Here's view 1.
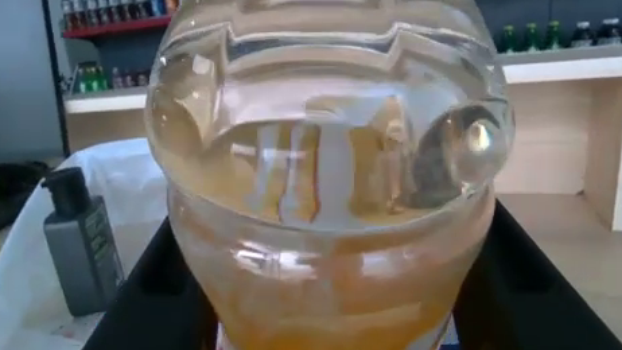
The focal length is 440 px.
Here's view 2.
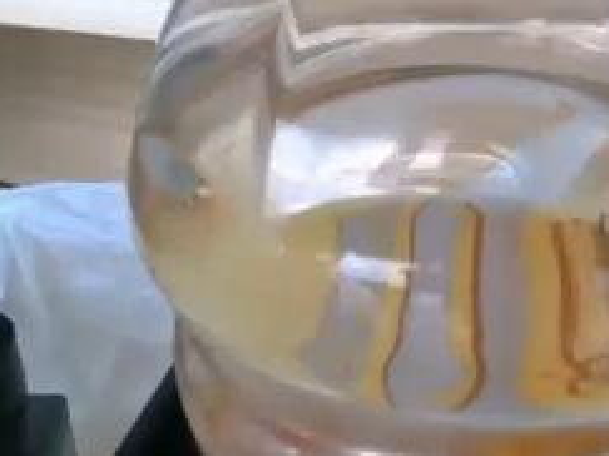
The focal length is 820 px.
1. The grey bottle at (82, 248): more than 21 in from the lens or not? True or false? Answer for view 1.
false
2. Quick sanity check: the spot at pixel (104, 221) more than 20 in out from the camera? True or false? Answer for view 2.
false
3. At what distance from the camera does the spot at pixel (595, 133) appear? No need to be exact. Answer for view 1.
about 20 in
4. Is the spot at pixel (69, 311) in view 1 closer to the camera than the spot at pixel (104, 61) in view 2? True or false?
true
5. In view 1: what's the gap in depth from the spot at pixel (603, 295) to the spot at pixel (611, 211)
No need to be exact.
about 4 in
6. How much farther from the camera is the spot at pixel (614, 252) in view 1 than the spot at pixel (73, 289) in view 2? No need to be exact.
5 in
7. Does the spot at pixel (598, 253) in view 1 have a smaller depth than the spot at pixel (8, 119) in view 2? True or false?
true
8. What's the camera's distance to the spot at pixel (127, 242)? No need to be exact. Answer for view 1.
about 19 in
